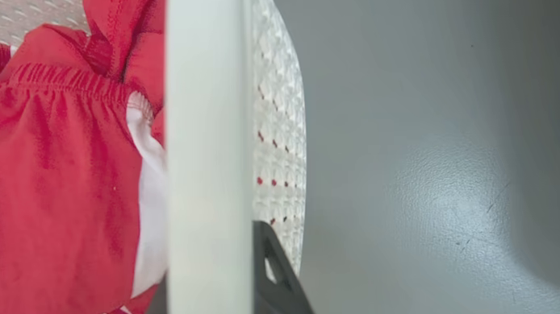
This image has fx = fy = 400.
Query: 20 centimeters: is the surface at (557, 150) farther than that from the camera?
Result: No
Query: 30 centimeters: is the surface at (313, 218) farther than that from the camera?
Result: No
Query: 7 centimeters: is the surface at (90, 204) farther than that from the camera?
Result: Yes
